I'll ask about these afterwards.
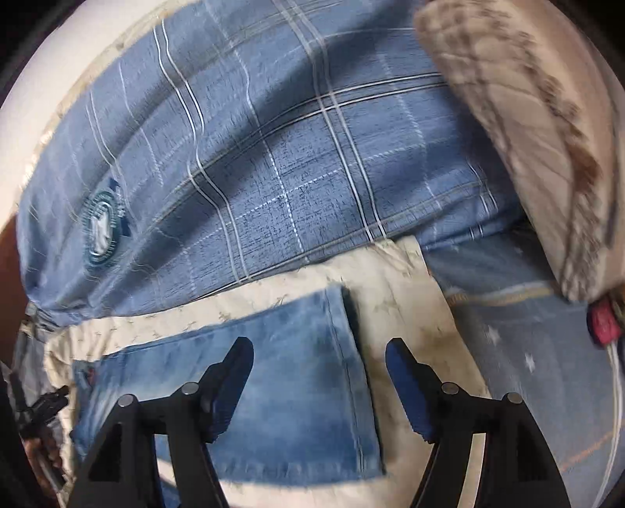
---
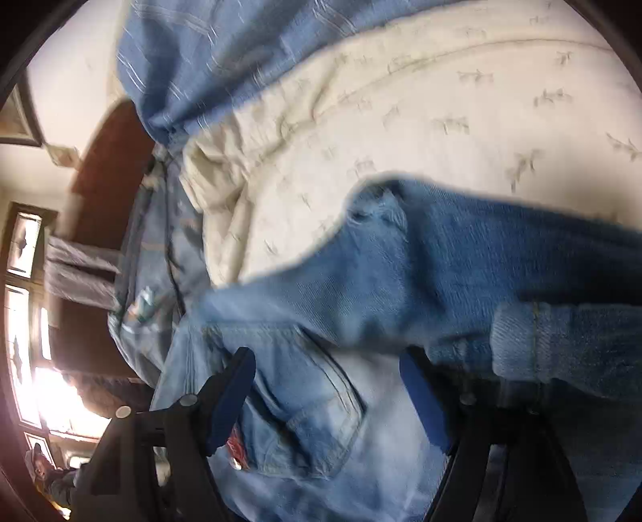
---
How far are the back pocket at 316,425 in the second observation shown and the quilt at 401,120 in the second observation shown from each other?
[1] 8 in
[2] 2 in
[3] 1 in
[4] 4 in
[1] 8 in
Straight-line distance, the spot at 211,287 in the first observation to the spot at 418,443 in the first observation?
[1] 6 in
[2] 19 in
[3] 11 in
[3] 11 in
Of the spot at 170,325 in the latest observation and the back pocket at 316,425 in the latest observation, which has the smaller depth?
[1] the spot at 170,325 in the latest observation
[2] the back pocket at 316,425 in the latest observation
[2] the back pocket at 316,425 in the latest observation
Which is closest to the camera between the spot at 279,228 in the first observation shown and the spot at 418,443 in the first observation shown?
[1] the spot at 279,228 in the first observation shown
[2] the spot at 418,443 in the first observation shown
[2] the spot at 418,443 in the first observation shown
